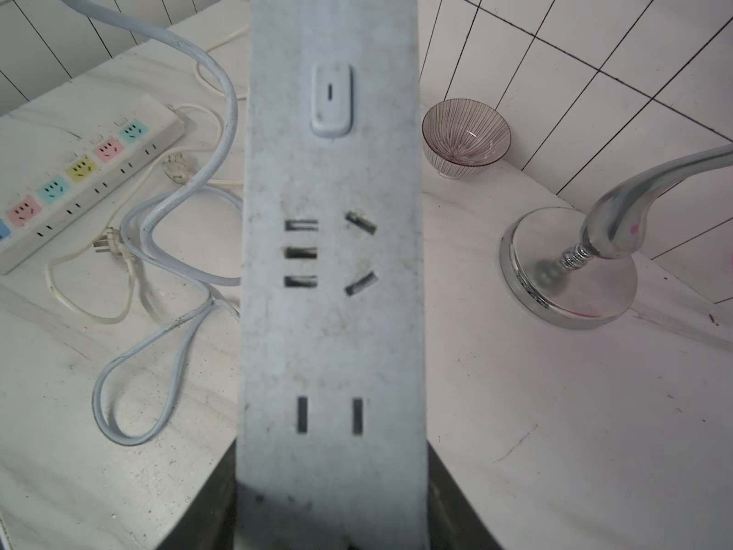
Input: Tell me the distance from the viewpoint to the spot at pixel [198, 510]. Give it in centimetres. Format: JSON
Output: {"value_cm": 6.4}
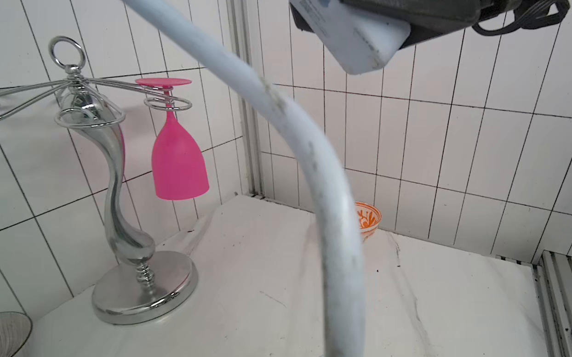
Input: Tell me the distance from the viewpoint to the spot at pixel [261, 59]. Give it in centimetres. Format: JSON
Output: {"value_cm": 77.3}
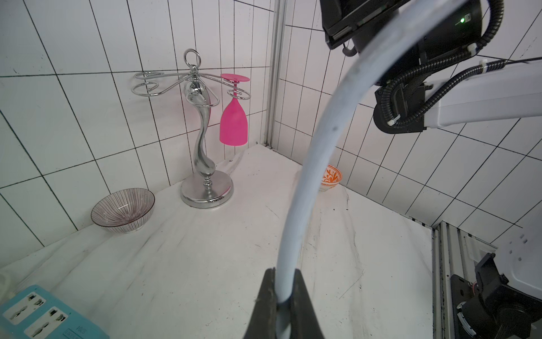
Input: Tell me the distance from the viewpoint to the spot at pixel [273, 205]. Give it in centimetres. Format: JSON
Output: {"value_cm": 56.0}
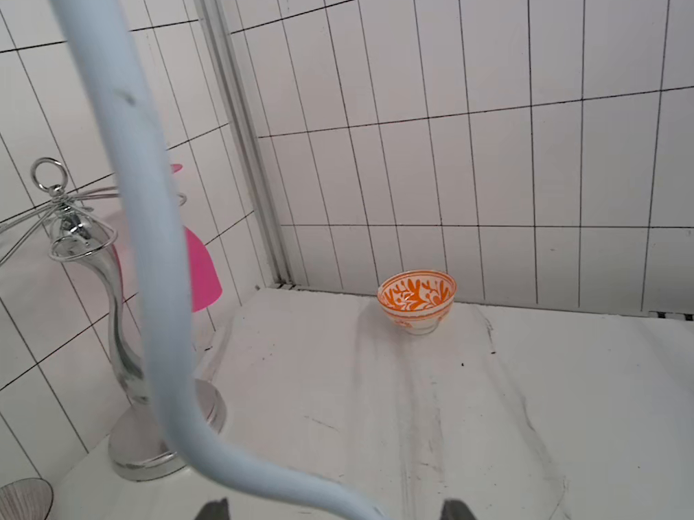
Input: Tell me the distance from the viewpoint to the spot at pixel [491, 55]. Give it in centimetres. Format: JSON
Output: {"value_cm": 63.8}
